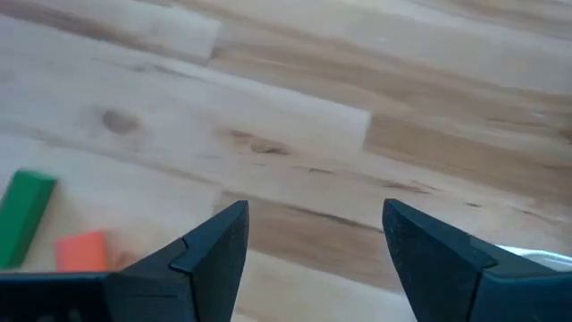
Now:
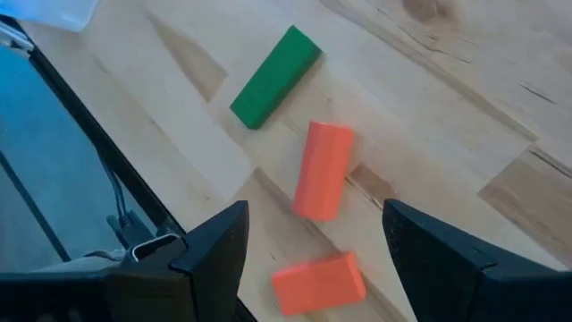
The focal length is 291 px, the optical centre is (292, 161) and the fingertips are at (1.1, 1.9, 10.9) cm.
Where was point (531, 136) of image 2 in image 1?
[215, 182]
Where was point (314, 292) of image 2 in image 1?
out of view
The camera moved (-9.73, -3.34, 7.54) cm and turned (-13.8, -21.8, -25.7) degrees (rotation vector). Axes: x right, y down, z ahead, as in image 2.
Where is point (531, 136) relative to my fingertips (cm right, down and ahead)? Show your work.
Same point in image 1: (215, 182)
Lens distortion: small
With the camera's turn undone = (215, 182) rotated by (13.8, 21.8, 25.7) degrees = (338, 102)
Shift in x = 338 - 531 = -193 px
Pixels from centre = 338 - 292 = 46 px
Depth = (focal length * move right - pixels from centre * move ahead) / shift = (291 * (-9.73) - 46 * 7.54) / (-193) = (-2831.43 - 346.84) / (-193) = -3178.27 / (-193) = 16.5 cm
Right of the camera ≈ 13.8 cm
Down from the camera ≈ -1.4 cm
From the fingertips = (right, down, depth) - fingertips = (13.8, -1.4, 16.5) - (1.1, 1.9, 10.9) = (12.7, -3.3, 5.6) cm
If I closed now, would that point be between the fingertips? no
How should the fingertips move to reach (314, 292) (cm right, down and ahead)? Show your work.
Same point in image 1: out of view, so can't triangulate
Depth by eye ≈ 19.8 cm
Right of the camera = (x - centre x) * depth / focal length = (314 - 292) * 19.8 / 291 = 1.5 cm
Down from the camera = (y - centre y) * depth / focal length = (292 - 161) * 19.8 / 291 = 8.9 cm
From the fingertips = (right, down, depth) - fingertips = (1.5, 8.9, 19.8) - (1.1, 1.9, 10.9) = (0.4, 7.0, 8.9) cm
If I closed now, would that point be between the fingertips? no
